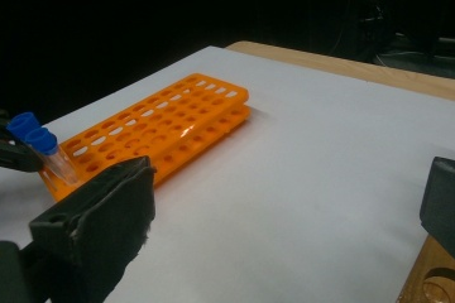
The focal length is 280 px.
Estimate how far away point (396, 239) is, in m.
0.227
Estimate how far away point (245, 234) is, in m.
0.254
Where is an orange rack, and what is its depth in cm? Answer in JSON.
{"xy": [164, 129], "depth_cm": 32.1}
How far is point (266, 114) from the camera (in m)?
0.400
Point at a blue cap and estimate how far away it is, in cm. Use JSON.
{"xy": [42, 140], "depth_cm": 21.5}
